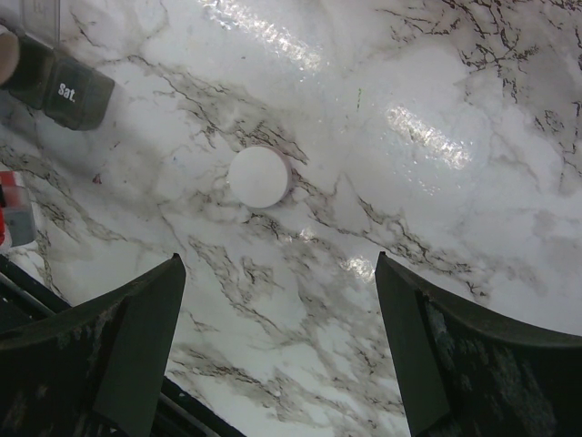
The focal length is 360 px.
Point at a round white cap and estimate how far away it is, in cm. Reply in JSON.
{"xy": [259, 177], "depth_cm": 22.3}
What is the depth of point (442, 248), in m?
0.222
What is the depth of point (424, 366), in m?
0.096
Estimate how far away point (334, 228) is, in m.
0.233
